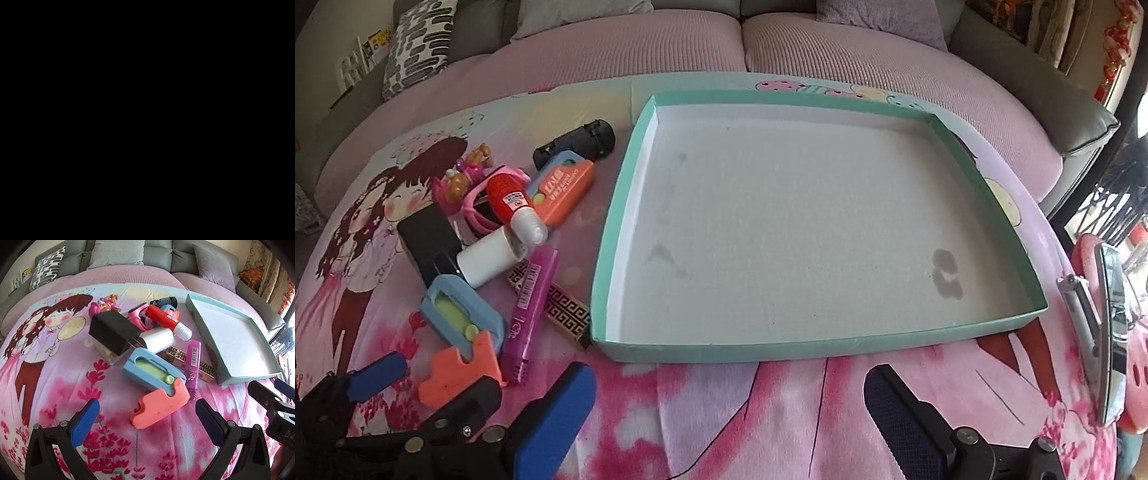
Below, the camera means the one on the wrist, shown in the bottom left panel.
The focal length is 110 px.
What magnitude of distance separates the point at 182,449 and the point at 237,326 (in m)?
0.347

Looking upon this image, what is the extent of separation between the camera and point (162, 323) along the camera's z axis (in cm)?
14.9

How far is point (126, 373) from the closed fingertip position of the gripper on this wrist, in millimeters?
38

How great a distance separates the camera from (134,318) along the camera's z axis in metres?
0.150

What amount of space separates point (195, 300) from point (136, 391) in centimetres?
27.0

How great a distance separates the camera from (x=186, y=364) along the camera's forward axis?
0.455 feet

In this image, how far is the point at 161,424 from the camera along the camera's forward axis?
0.115 m

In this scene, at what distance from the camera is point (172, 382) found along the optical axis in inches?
4.74

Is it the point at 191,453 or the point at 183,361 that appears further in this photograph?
the point at 183,361

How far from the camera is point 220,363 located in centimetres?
13.9

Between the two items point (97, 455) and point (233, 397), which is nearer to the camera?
point (97, 455)

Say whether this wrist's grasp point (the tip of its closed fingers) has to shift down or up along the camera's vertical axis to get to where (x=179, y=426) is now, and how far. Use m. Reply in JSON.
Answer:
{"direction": "down", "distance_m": 0.033}

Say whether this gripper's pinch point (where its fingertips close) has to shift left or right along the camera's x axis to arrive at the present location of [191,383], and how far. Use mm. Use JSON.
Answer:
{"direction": "right", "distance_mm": 54}

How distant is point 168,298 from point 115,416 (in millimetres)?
236

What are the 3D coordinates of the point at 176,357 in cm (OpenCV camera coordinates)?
(4.1, -1.4, 15.1)

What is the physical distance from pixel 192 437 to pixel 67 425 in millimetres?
129

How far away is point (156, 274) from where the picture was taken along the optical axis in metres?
0.428

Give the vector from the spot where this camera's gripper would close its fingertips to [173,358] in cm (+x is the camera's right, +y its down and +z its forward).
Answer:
(3.6, -4.7, 2.4)

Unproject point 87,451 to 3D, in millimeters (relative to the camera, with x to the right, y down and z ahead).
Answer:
(-65, 93, 86)

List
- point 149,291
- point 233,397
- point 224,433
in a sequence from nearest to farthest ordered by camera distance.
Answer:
point 224,433, point 233,397, point 149,291

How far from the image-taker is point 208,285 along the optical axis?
18.70 inches

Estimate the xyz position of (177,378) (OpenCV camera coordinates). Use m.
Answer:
(0.034, 0.012, 0.124)

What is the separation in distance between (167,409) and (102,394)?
0.252 ft

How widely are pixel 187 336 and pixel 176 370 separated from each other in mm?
55

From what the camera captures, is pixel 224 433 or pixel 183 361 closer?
pixel 224 433

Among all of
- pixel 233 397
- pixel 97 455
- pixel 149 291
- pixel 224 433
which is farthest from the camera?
pixel 149 291

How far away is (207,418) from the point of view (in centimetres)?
7.9
